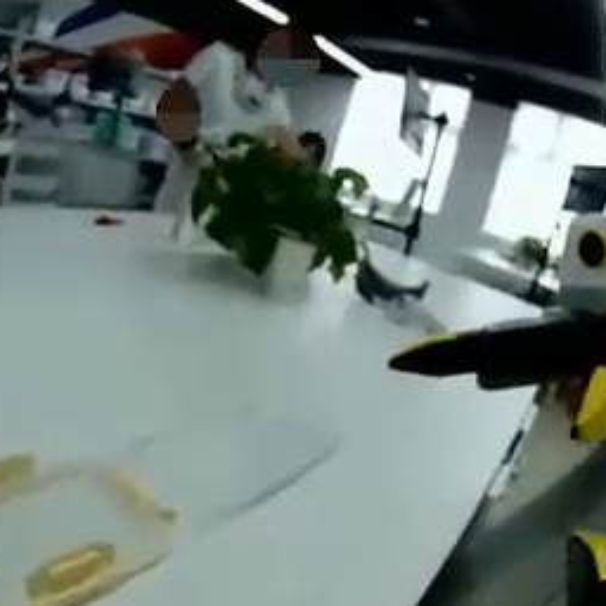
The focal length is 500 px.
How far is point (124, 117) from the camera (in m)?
4.257
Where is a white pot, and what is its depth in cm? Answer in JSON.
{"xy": [285, 280], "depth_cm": 93.6}
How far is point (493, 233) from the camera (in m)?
4.908
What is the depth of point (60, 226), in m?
1.080
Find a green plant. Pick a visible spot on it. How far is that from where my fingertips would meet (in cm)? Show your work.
Where the fingertips would meet: at (269, 513), depth: about 12.4 cm
Green plant: at (259, 197), depth: about 89.3 cm
Forward = object depth - fingertip depth = 89.3 - 12.4 = 76.9 cm
Right of the fingertips: about -3.4 cm
Down from the fingertips: about -27.2 cm
Straight-line distance = sqrt(forward^2 + right^2 + down^2) = sqrt(76.9^2 + (-3.4)^2 + (-27.2)^2) = 81.6 cm
